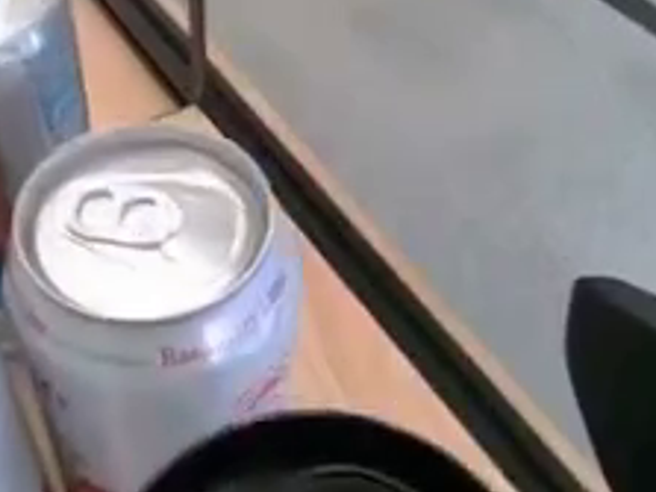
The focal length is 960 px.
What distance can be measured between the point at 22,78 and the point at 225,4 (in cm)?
158.7

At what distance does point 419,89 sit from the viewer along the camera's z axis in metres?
1.62

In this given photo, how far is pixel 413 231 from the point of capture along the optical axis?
56.27 inches

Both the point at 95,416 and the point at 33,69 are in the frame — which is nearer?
the point at 95,416

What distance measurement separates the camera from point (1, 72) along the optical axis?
0.21 m

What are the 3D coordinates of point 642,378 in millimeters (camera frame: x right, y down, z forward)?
(29, 12, 97)

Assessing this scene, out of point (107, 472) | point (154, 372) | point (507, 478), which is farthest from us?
point (507, 478)

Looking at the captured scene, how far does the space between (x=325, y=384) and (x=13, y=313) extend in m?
0.14

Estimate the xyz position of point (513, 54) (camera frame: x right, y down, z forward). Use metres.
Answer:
(0.309, -0.330, 1.698)

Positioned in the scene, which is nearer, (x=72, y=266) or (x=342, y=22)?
(x=72, y=266)

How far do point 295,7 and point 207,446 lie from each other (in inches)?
66.54

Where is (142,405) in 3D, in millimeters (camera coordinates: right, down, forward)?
(-38, 32, 191)

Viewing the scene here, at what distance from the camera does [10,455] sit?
0.19 metres

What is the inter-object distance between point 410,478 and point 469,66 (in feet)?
5.23

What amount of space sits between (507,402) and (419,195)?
1.15 m

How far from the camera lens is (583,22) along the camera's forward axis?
5.777 feet

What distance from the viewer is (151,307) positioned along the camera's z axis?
0.18 meters

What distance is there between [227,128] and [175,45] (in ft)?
0.25

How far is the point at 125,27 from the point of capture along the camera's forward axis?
48.7cm

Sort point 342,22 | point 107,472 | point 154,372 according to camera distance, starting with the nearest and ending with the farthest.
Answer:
1. point 154,372
2. point 107,472
3. point 342,22

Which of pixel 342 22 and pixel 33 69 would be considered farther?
pixel 342 22

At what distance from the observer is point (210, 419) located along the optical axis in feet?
0.66

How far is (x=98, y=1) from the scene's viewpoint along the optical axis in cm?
50.3
